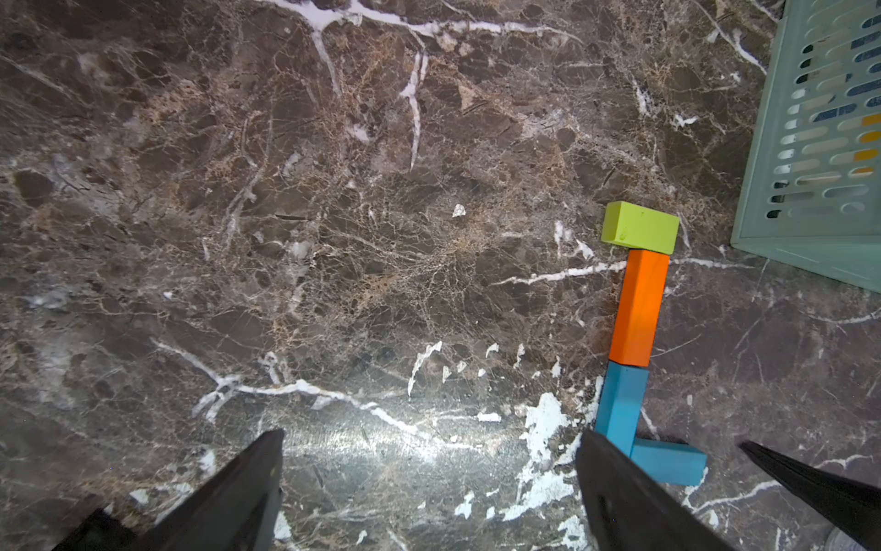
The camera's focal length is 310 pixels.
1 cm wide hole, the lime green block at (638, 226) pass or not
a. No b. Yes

a

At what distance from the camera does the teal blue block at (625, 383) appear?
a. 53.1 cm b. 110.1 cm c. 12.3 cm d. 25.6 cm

d

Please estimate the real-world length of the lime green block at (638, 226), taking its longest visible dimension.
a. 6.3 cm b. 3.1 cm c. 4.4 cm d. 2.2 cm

a

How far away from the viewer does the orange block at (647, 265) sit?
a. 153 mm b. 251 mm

b

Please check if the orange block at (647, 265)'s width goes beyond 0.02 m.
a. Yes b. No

a

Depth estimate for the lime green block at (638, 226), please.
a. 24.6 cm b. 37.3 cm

a

